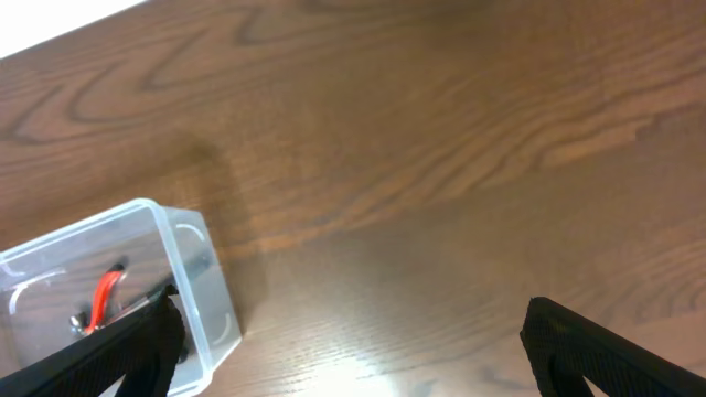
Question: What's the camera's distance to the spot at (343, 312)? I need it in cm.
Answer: 39.9 cm.

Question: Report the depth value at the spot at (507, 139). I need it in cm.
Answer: 38.6 cm.

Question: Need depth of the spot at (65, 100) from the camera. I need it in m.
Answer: 0.458 m.

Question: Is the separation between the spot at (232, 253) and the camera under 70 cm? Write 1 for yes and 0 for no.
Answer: 1

